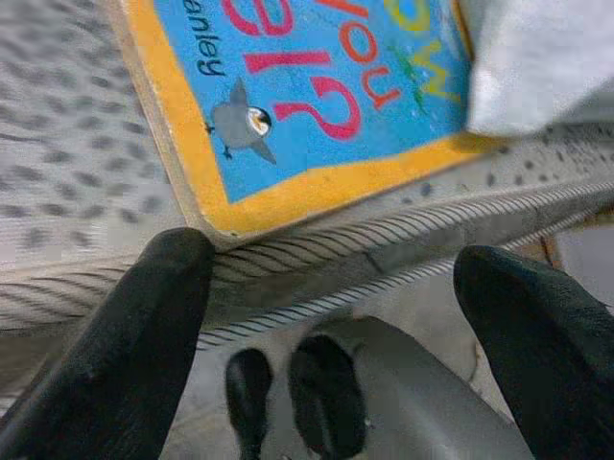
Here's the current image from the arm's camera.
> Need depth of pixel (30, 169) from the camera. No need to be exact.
From the lens, pixel (30, 169) is about 3 in away.
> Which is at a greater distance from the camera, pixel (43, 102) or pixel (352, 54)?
Out of pixel (43, 102) and pixel (352, 54), the one further from the camera is pixel (352, 54).
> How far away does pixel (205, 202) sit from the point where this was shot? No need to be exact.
Along the camera's viewing axis, pixel (205, 202) is 4 in out.
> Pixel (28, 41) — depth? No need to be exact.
From where the picture was taken, pixel (28, 41) is about 4 in away.
